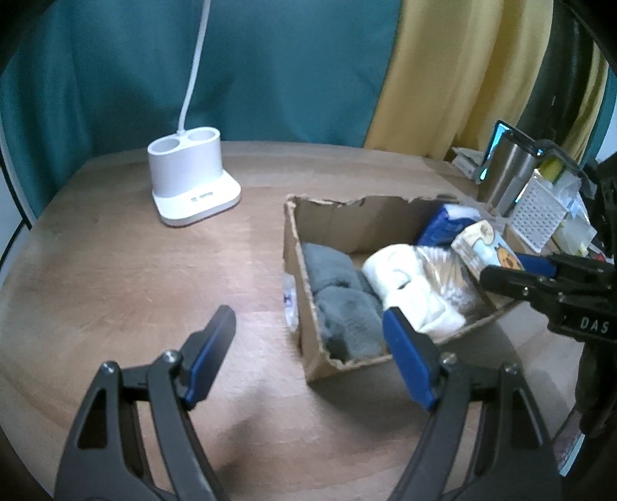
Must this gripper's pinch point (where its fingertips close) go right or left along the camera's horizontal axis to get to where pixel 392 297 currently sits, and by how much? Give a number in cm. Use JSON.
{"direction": "right", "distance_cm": 6.4}

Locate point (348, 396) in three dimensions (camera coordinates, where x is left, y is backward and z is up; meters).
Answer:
(-0.029, -0.136, -0.103)

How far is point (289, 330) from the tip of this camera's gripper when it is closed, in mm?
48

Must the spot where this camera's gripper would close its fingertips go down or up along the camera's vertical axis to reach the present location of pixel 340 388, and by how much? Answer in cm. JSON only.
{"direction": "down", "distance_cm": 6.3}

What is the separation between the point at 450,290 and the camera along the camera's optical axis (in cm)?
17.0

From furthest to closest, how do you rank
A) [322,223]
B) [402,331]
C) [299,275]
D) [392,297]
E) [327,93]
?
[327,93]
[322,223]
[392,297]
[299,275]
[402,331]

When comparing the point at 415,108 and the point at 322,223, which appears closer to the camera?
the point at 322,223

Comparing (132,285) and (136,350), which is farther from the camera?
(132,285)

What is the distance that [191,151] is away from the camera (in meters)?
0.218

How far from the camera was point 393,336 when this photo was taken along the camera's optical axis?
3.75 inches

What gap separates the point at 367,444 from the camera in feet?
0.364

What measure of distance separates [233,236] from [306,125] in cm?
27.6

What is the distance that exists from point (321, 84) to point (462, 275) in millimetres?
355

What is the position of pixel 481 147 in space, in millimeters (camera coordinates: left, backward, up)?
(-468, -459, 266)

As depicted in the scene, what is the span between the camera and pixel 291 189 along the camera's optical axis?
0.292 meters

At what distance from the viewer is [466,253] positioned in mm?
164

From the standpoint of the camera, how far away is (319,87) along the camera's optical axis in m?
0.332

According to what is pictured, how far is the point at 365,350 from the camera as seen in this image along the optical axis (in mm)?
117

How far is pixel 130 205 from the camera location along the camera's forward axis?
0.774 feet

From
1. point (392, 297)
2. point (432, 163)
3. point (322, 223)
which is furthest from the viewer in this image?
point (432, 163)

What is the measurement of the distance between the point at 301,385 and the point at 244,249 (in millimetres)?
130

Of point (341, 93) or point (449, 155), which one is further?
point (449, 155)

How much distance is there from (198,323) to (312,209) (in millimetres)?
124

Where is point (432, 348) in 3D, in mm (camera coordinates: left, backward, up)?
(-49, -75, -39)

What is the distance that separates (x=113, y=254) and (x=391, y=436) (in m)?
0.293

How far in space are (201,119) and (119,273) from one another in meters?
0.302

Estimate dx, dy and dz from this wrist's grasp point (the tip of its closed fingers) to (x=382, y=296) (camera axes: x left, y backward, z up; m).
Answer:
(-0.059, -0.041, -0.003)
